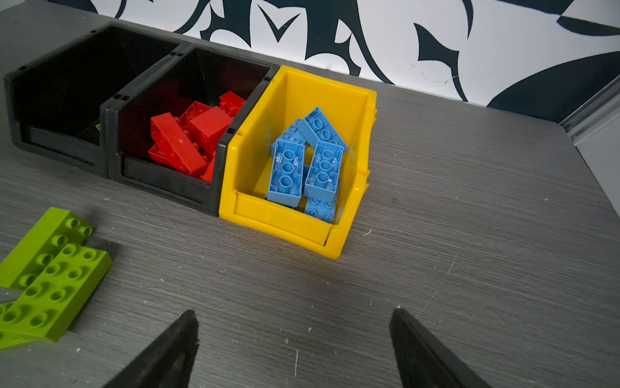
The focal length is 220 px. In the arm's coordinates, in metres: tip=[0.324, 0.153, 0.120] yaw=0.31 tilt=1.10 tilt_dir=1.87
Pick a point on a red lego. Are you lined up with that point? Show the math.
Red lego: pixel (175, 144)
Spot straight below the gripper: (290, 342)
Gap right in the image ≈ -0.119 m
Gap up in the image ≈ 0.155 m
Image right, in the arm's axes = (cos(yaw), sin(yaw)) = (cos(0.31), sin(0.31)) = (0.952, 0.305)
Image up, in the arm's axes = (-sin(yaw), cos(yaw)) = (-0.305, 0.952)
Move = gap right × image right + gap up × image up = -0.119 × (0.952, 0.305) + 0.155 × (-0.305, 0.952) = (-0.161, 0.111) m
New position = tip + move = (0.324, 0.153) + (-0.161, 0.111) = (0.163, 0.264) m
Distance to move = √((-0.161)² + 0.111²) = 0.196 m
Lined up (within 0.02 m)? 0.196 ≥ 0.02, so no
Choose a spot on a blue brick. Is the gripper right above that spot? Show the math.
Blue brick: pixel (319, 189)
Spot straight below the gripper: (290, 342)
Gap right in the image ≈ 0.026 m
Gap up in the image ≈ 0.119 m
Image right, in the arm's axes = (cos(yaw), sin(yaw)) = (cos(0.31), sin(0.31)) = (0.952, 0.305)
Image up, in the arm's axes = (-sin(yaw), cos(yaw)) = (-0.305, 0.952)
Move = gap right × image right + gap up × image up = 0.026 × (0.952, 0.305) + 0.119 × (-0.305, 0.952) = (-0.012, 0.121) m
New position = tip + move = (0.324, 0.153) + (-0.012, 0.121) = (0.312, 0.274) m
Distance to move = √((-0.012)² + 0.121²) = 0.122 m
Lined up (within 0.02 m)? 0.122 ≥ 0.02, so no
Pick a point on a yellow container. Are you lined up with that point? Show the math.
Yellow container: pixel (298, 91)
Spot straight below the gripper: (290, 342)
Gap right in the image ≈ 0.005 m
Gap up in the image ≈ 0.244 m
Image right, in the arm's axes = (cos(yaw), sin(yaw)) = (cos(0.31), sin(0.31)) = (0.952, 0.305)
Image up, in the arm's axes = (-sin(yaw), cos(yaw)) = (-0.305, 0.952)
Move = gap right × image right + gap up × image up = 0.005 × (0.952, 0.305) + 0.244 × (-0.305, 0.952) = (-0.070, 0.234) m
New position = tip + move = (0.324, 0.153) + (-0.070, 0.234) = (0.254, 0.387) m
Distance to move = √((-0.070)² + 0.234²) = 0.244 m
Lined up (within 0.02 m)? 0.244 ≥ 0.02, so no
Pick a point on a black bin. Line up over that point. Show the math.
Black bin: pixel (205, 71)
Spot straight below the gripper: (290, 342)
Gap right in the image ≈ -0.120 m
Gap up in the image ≈ 0.287 m
Image right, in the arm's axes = (cos(yaw), sin(yaw)) = (cos(0.31), sin(0.31)) = (0.952, 0.305)
Image up, in the arm's axes = (-sin(yaw), cos(yaw)) = (-0.305, 0.952)
Move = gap right × image right + gap up × image up = -0.120 × (0.952, 0.305) + 0.287 × (-0.305, 0.952) = (-0.202, 0.237) m
New position = tip + move = (0.324, 0.153) + (-0.202, 0.237) = (0.122, 0.390) m
Distance to move = √((-0.202)² + 0.237²) = 0.311 m
Lined up before moving (within 0.02 m)? 0.311 ≥ 0.02, so no
